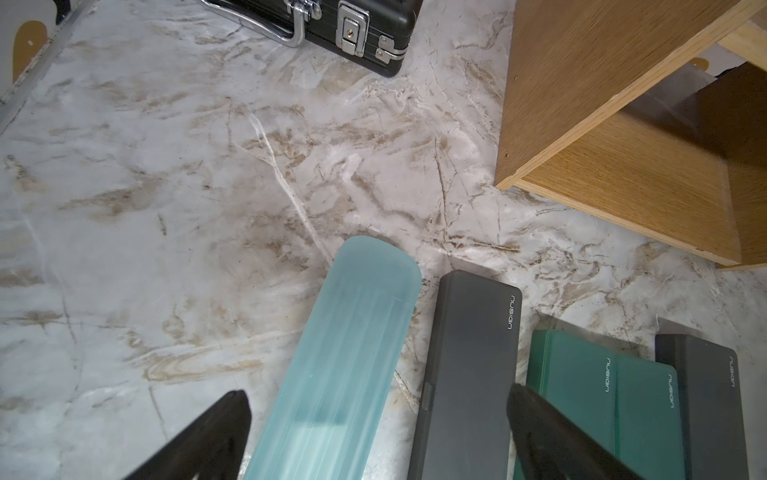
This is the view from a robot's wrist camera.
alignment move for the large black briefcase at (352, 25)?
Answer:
left 2.3 cm, up 14.4 cm
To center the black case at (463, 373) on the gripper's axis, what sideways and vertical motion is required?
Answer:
right 6.7 cm, down 8.9 cm
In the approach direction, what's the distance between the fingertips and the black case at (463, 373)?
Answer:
8.5 cm
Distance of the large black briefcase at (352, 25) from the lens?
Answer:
23.3 cm
